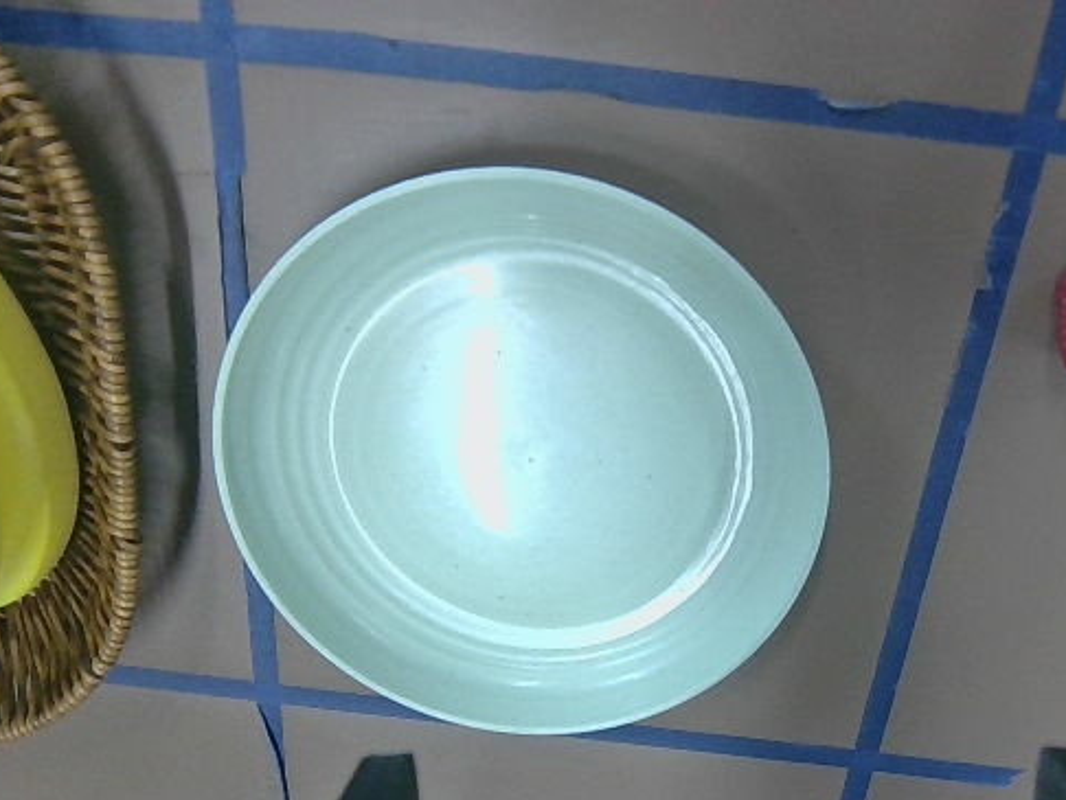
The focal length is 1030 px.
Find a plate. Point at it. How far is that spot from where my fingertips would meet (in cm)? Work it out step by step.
Where the fingertips would meet: at (725, 772), depth ≈ 15.9 cm
Plate: at (525, 443), depth ≈ 34.0 cm
Ahead = object depth − fingertip depth = 34.0 − 15.9 = 18.1 cm
Right of the fingertips ≈ -5.3 cm
Down from the fingertips ≈ -6.5 cm
Straight-line distance = √(ahead² + right² + down²) = √(18.1² + (-5.3)² + (-6.5)²) = 19.9 cm
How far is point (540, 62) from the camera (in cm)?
29.1
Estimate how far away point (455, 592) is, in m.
0.366
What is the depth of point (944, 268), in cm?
31.4
